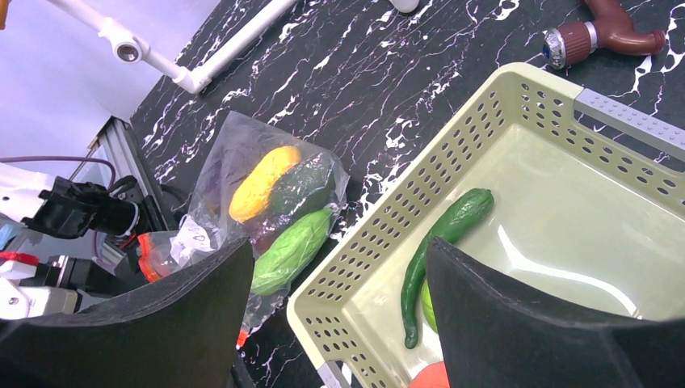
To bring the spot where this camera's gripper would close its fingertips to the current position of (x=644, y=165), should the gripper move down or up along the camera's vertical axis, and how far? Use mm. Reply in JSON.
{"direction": "up", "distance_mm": 42}

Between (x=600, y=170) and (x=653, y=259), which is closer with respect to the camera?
(x=653, y=259)

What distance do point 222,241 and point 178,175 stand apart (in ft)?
0.757

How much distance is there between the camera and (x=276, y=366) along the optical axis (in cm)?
39.8

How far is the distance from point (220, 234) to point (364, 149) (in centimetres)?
21.5

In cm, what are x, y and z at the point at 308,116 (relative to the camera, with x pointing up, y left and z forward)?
(11.5, 5.0, 50.0)

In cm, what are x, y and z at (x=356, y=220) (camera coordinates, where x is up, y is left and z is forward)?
(-2.6, -1.6, 40.7)

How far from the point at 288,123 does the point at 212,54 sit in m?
0.297

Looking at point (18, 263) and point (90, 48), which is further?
point (90, 48)

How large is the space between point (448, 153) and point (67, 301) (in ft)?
1.078

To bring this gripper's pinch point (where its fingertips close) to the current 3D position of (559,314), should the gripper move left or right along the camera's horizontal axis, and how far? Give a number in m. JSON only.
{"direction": "right", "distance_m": 0.045}

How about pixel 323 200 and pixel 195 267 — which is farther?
pixel 323 200

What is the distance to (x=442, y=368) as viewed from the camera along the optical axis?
274 millimetres

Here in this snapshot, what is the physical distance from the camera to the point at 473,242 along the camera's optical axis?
0.333 m

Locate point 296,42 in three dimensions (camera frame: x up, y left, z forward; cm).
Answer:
(25.2, 7.6, 56.7)

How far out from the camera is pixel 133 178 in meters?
0.663

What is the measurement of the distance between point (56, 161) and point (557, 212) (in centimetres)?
97.4

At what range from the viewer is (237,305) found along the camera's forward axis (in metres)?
0.125

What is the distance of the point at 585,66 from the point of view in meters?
0.337

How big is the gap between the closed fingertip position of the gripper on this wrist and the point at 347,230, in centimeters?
26.0

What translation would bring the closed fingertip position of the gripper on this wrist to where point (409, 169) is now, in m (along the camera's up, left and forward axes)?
(0.043, -0.059, 0.150)

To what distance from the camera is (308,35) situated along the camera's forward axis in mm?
558

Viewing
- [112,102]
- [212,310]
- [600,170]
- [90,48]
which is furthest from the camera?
[112,102]

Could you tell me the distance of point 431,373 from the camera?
10.77 inches

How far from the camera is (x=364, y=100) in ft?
1.503

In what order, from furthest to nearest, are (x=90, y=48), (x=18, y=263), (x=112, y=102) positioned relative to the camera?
(x=112, y=102)
(x=90, y=48)
(x=18, y=263)

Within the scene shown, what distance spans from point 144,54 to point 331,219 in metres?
0.414
